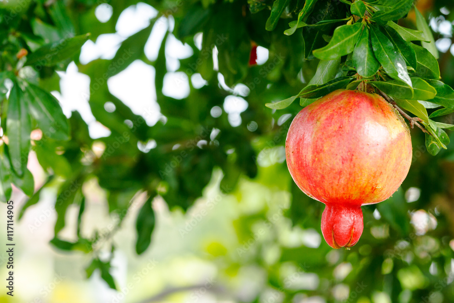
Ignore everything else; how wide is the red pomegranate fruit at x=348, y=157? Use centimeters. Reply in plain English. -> The red pomegranate fruit at x=348, y=157 is roughly 7.4 centimeters across.
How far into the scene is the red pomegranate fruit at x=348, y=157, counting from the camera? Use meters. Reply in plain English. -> The red pomegranate fruit at x=348, y=157 appears at a camera distance of 0.331 meters.
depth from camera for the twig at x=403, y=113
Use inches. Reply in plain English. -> The range from the camera to the twig at x=403, y=113 is 14.1 inches.
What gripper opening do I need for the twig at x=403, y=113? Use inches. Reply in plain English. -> For the twig at x=403, y=113, the width is 0.1 inches.
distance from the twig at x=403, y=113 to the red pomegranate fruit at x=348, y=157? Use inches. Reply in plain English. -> The estimated distance from the red pomegranate fruit at x=348, y=157 to the twig at x=403, y=113 is 2.2 inches.
